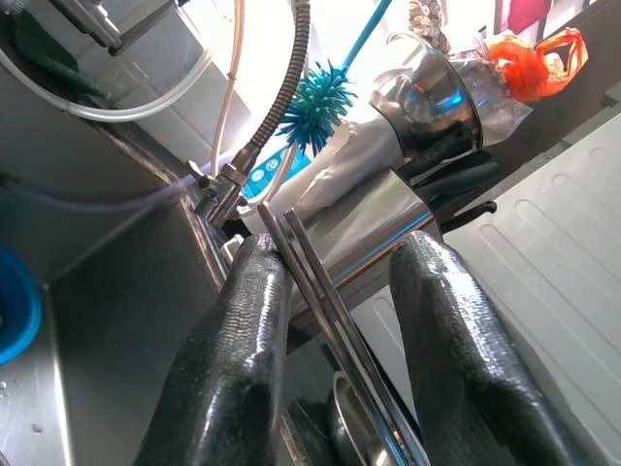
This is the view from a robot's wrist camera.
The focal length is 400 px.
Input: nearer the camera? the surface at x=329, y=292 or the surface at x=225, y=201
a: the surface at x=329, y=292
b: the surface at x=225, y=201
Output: a
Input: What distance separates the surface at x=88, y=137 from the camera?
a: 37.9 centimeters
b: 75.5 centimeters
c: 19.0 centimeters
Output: a
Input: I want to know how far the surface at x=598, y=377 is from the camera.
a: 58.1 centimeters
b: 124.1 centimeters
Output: a
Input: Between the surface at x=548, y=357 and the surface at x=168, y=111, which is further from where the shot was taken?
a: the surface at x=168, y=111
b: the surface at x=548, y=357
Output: b
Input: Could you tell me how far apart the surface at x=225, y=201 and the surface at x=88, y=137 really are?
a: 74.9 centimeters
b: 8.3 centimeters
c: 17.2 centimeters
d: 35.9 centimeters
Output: c
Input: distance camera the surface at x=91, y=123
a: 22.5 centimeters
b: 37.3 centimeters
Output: b
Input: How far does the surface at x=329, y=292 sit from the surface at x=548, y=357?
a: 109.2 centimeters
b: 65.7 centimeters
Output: b
